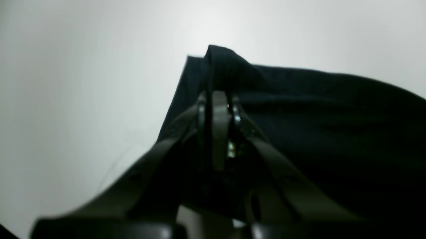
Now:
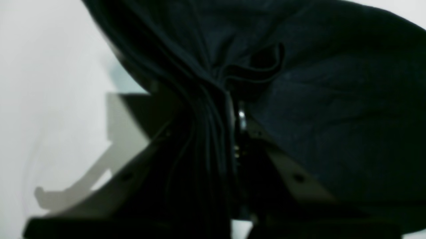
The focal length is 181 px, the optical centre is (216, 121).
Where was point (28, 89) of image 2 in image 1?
[50, 46]
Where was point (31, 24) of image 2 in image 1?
[64, 18]
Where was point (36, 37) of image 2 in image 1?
[64, 24]
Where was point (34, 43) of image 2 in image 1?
[62, 26]
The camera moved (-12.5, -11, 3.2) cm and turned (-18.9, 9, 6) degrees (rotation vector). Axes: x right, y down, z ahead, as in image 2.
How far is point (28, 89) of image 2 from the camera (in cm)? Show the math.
Match in image 1: (50, 46)
Lens distortion: small
Corrected for the turn = (50, 46) rotated by (18.9, -9, -6) degrees = (-81, -37)
Parallax in y = -37 − 89 = -126 px
Pixels from centre = -37 − 121 = -158 px
Depth = (focal length × move down − pixels from centre × move ahead) / parallax = (181 × (-11) − (-158) × 3.2) / (-126) = (-1991 − (-505.6)) / (-126) = -1485.4 / (-126) = 11.8 cm
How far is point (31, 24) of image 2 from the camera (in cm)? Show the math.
Match in image 1: (64, 18)
Lens distortion: too large to triangulate
Estimated depth ≈ 11.1 cm
